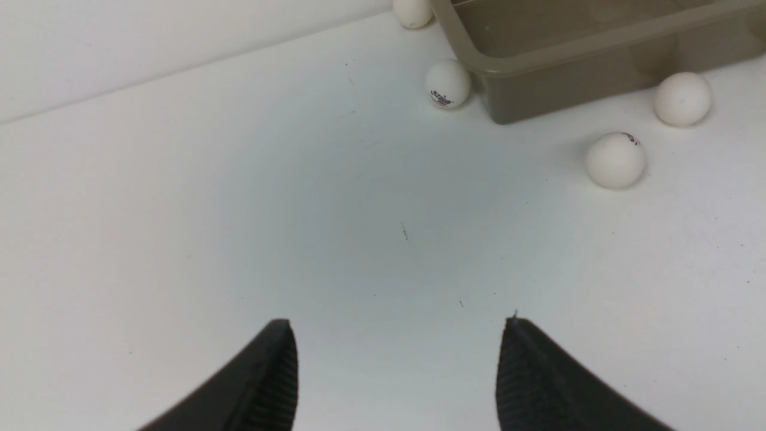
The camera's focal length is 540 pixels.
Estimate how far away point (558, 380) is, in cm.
8.8
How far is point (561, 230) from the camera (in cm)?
39.0
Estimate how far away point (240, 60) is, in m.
0.54
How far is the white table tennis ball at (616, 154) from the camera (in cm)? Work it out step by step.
Physical span ~ 4.0 cm
Edge pixels: (616, 132), (616, 188)
Span in pixels = 188 - 132 = 56 px
Depth = focal length * physical span / span in pixels = 540 * 4.0 / 56 = 38.6 cm
